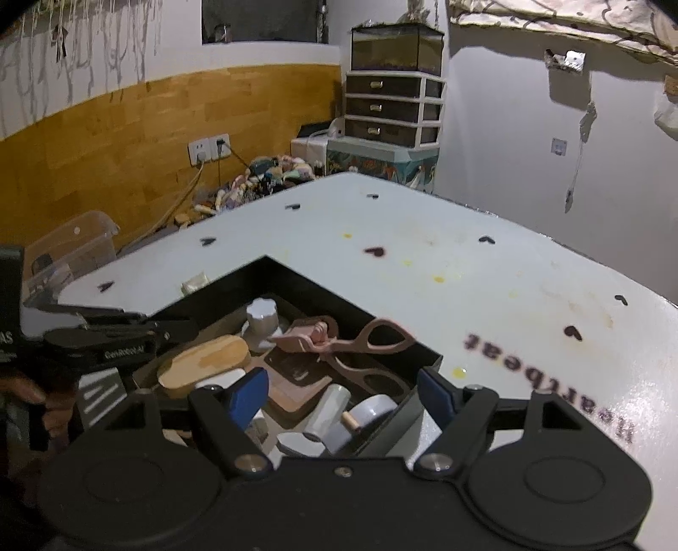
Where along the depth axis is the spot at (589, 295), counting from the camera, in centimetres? 35.7 centimetres
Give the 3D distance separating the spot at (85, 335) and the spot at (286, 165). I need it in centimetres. 109.1 centimetres
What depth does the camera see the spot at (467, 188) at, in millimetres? 1113 millimetres
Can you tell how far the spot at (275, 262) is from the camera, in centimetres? 28.8 centimetres
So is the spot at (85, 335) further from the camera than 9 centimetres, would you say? yes
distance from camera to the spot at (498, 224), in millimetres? 521 millimetres
